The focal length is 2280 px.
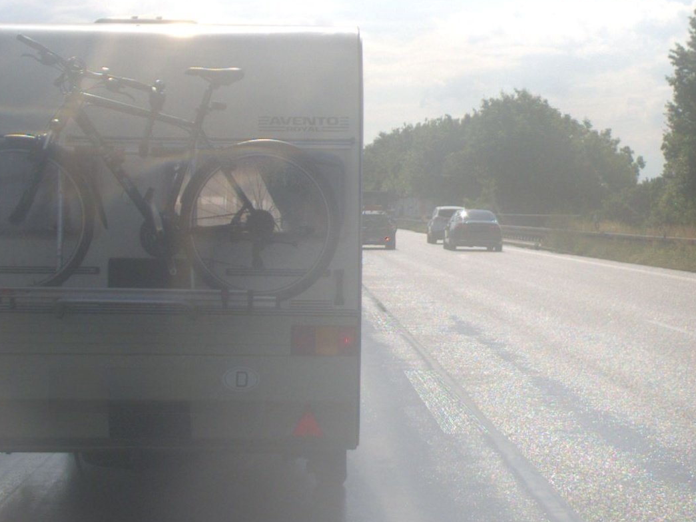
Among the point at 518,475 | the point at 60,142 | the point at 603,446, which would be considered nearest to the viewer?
the point at 60,142

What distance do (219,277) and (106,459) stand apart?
4.67 feet

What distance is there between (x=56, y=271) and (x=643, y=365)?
1205cm

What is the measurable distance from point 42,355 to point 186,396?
0.67 m

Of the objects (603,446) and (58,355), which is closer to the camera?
(58,355)

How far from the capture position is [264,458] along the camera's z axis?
10.7 meters

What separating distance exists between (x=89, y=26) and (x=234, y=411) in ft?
6.28

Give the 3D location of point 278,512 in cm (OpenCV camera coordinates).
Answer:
(-32, 117, 1073)

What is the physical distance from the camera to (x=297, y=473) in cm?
1034

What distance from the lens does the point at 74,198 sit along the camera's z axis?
10174 mm

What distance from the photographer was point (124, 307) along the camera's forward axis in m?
9.81

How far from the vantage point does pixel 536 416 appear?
16.6 m

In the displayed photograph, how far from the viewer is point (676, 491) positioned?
12.1m

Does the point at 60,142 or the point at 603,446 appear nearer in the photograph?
the point at 60,142

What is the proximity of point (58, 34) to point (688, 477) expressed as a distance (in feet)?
15.1

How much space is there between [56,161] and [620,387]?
9747 millimetres

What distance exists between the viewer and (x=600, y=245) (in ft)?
259

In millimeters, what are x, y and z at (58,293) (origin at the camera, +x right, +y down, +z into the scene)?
(-1271, 141, 10027)

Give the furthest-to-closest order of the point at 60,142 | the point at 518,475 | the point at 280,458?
the point at 518,475
the point at 280,458
the point at 60,142

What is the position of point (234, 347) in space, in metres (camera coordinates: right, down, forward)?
(-0.51, 0.39, 10.25)

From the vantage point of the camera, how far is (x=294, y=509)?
10.5m

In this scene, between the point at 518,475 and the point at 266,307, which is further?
the point at 518,475

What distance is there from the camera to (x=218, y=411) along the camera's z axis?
1031 cm
